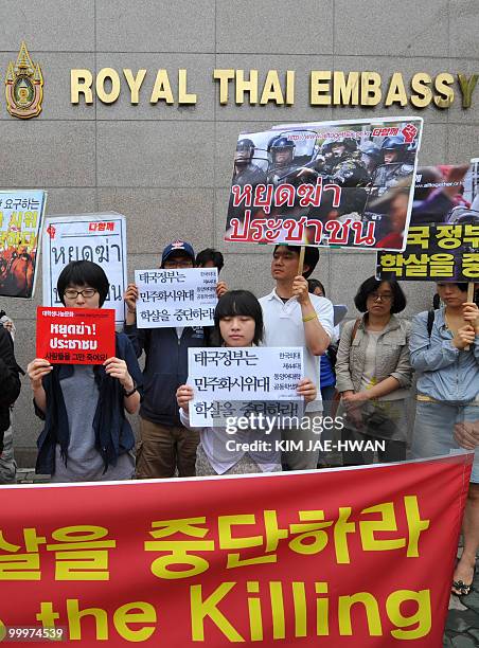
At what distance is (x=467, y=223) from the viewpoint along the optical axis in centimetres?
346

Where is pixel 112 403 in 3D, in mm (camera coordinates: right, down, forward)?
(-591, 374, 2986)

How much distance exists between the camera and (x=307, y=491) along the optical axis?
248 cm

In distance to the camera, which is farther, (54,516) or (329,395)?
(329,395)

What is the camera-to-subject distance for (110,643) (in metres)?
2.40

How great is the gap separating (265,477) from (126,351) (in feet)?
3.23

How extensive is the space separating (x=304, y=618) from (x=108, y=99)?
538cm

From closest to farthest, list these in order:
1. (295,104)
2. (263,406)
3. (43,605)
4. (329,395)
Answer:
(43,605), (263,406), (329,395), (295,104)

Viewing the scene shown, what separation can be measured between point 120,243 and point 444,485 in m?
2.35

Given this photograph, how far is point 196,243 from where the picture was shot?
6613 mm

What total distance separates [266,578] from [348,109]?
5.20m

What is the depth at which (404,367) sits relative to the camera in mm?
4227

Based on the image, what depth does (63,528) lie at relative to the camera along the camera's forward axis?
2.43m

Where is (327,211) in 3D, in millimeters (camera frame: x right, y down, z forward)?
(469, -599, 3393)

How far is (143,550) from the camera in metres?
2.45

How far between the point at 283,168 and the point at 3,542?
7.49 ft

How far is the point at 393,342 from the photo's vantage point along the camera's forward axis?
4.26 metres

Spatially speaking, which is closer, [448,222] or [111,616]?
[111,616]

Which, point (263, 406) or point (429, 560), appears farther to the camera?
point (263, 406)

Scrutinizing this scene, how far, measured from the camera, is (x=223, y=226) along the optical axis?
21.7ft

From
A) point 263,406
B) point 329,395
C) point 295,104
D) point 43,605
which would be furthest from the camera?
point 295,104

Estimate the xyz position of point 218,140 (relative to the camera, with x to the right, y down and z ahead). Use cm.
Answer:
(-21, -187, 650)

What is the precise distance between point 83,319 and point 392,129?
183 centimetres
